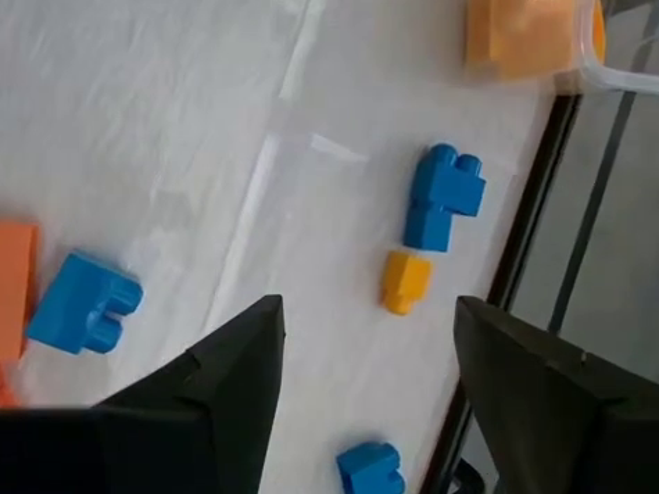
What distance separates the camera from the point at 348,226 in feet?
1.409

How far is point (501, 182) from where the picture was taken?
50.1 centimetres

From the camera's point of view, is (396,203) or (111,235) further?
(396,203)

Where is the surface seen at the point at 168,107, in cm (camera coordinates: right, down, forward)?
(-12.6, -10.9, 35.0)

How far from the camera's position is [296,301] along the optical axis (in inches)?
16.38

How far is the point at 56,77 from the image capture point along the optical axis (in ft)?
1.036

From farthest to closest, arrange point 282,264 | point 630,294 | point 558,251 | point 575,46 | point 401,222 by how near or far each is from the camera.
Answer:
point 630,294, point 558,251, point 401,222, point 282,264, point 575,46

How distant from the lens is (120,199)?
1.126ft

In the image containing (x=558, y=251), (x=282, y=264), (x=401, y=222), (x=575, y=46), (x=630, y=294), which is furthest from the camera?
(x=630, y=294)

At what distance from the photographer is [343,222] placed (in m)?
0.426

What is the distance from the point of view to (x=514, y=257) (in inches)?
19.95

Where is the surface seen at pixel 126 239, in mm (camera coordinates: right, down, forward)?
(-158, -6, 349)

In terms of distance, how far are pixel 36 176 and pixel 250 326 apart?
31.1 cm

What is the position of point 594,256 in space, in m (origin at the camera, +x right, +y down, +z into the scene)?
(1.105, 0.037, 1.878)

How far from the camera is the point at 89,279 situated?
0.311 metres

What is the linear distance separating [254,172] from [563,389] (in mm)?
344

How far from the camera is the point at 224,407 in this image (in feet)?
0.205

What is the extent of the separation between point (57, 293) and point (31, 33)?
0.181m

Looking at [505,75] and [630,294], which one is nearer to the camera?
[505,75]

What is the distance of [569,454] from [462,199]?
395mm

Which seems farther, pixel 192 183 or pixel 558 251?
pixel 558 251

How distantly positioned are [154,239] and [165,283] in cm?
3.7

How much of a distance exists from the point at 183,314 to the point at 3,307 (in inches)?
4.94
